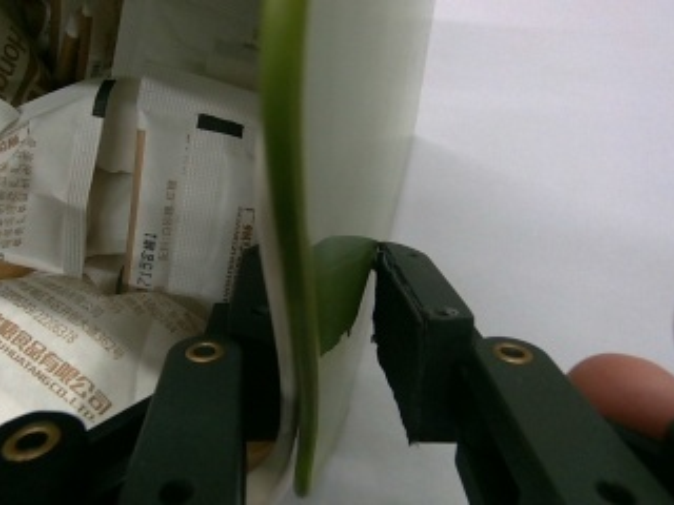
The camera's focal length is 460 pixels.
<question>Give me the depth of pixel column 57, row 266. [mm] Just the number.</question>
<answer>82</answer>
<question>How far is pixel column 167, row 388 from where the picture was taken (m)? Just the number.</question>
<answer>0.058</answer>
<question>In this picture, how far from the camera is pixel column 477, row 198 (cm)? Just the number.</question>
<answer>17.5</answer>
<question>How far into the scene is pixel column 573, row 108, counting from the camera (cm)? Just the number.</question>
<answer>20.1</answer>
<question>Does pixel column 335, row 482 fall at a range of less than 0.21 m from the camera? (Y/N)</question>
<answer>Y</answer>
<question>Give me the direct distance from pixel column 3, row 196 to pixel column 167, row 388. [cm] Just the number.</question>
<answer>5.9</answer>
